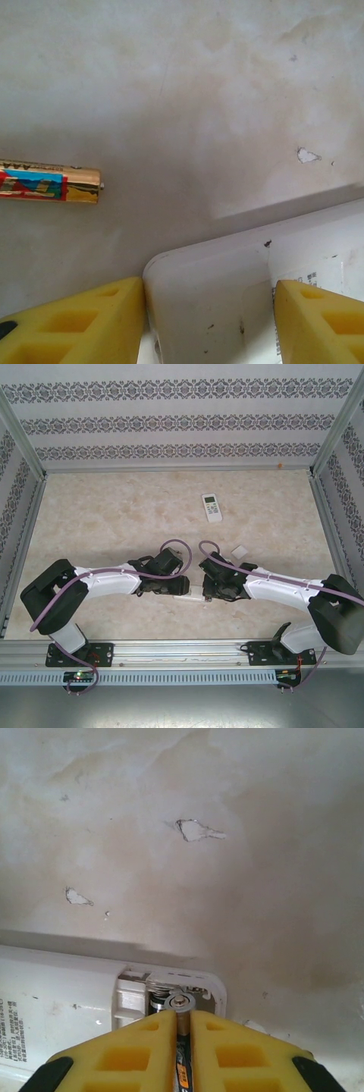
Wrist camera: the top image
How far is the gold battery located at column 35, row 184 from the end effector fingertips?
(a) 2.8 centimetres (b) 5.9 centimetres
b
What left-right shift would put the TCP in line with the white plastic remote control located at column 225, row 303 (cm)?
Right by 0.4 centimetres
